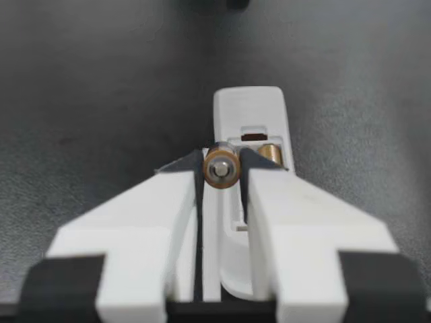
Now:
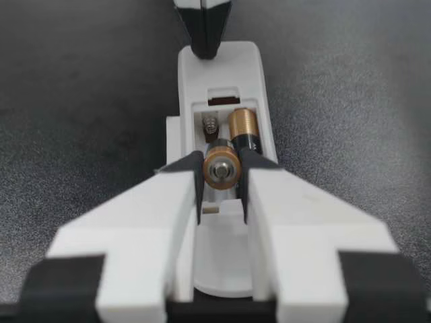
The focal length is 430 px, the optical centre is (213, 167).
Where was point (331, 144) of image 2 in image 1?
[343, 176]
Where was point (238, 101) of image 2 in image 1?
[266, 138]
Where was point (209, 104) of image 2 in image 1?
[242, 140]
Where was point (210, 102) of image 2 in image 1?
[243, 138]
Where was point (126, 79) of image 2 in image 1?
[168, 114]
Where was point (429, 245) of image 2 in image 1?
[424, 264]
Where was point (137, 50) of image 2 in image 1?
[177, 89]
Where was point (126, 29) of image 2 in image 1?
[167, 71]
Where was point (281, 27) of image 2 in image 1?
[301, 72]
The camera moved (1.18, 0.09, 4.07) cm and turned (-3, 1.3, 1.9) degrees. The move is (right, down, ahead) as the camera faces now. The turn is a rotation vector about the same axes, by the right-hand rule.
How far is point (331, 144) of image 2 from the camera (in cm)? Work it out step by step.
Match in image 1: (343, 176)
Lens distortion: small
Without the rotation = (343, 176) rotated by (3, -1.3, -1.9) degrees = (332, 149)
Shift in y = 149 − 144 = 5 px, too small to triangulate
Depth by eye ≈ 22.2 cm
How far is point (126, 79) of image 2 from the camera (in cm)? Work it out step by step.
Match in image 1: (168, 114)
Lens distortion: small
Without the rotation = (168, 114) rotated by (3, -1.3, -1.9) degrees = (156, 93)
Shift in x = 156 − 126 = 30 px
Pixels from centre = 156 − 213 = -57 px
Depth = (focal length × move right − pixels from centre × move ahead) / shift = (430 × 1.18 − (-57) × 4.07) / 30 = (507.4 − (-231.99)) / 30 = 739.39 / 30 = 24.6 cm
